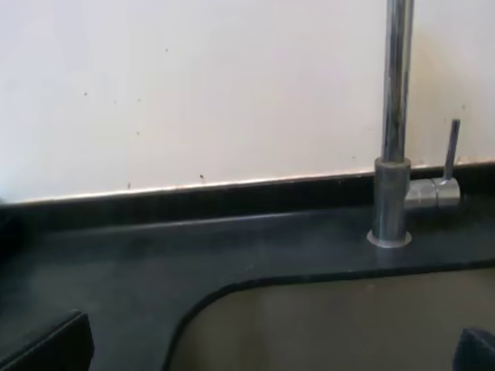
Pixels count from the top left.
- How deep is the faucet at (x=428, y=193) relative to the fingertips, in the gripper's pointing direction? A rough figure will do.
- 29 cm
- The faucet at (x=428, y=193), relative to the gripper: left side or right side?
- Right
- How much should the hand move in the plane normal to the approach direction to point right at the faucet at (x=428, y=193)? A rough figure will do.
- 16 cm to the right, 10 cm down
